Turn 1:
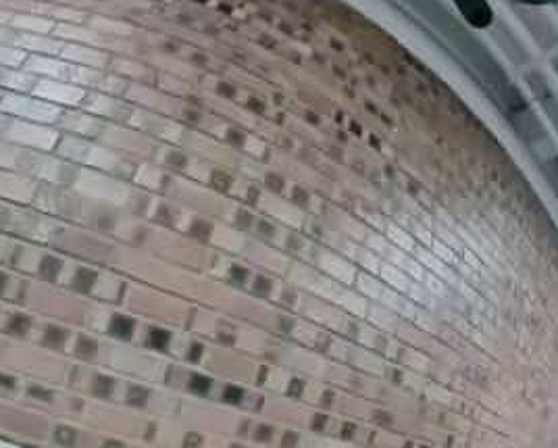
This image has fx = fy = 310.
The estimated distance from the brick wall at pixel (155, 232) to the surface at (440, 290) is 33.2 inches.
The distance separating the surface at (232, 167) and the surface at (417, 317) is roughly 25.3 inches.
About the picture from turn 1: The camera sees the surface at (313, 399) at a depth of 25.4 inches.
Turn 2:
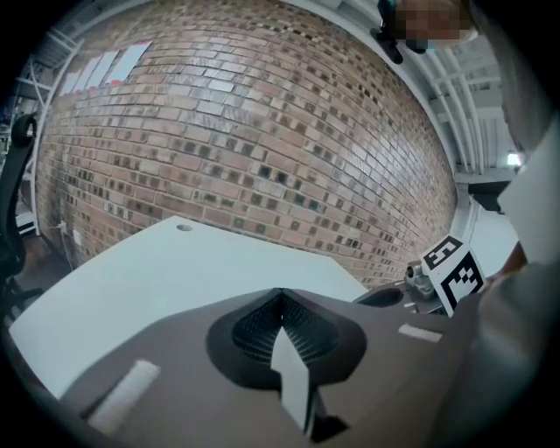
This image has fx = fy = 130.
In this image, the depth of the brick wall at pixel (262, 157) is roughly 19.7 inches.
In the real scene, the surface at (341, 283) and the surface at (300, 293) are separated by 17.2 inches, point to point.
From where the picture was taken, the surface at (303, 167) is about 21.5 inches away.
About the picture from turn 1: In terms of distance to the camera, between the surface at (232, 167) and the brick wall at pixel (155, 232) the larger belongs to the surface at (232, 167).
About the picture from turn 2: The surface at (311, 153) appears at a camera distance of 21.2 inches.
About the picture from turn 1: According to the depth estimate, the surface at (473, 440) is 36.4 inches from the camera.
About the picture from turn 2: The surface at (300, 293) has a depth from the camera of 3.8 inches.
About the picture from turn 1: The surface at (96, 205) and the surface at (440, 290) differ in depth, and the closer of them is the surface at (96, 205).
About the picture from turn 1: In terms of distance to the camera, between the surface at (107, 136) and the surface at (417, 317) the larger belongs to the surface at (417, 317).
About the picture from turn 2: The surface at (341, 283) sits 17.2 inches from the camera.
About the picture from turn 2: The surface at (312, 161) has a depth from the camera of 21.6 inches.
